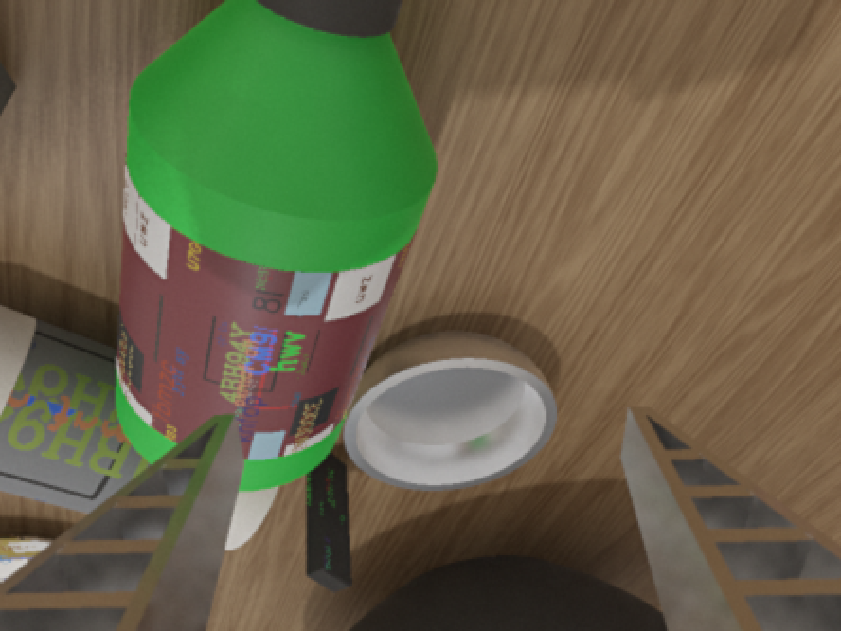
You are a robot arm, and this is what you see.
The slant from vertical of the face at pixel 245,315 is 83°.
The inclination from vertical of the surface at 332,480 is 0°.
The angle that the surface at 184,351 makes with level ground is 28°.
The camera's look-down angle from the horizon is 46°.
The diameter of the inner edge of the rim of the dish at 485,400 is 3 inches.
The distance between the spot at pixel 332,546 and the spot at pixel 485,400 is 3 inches.
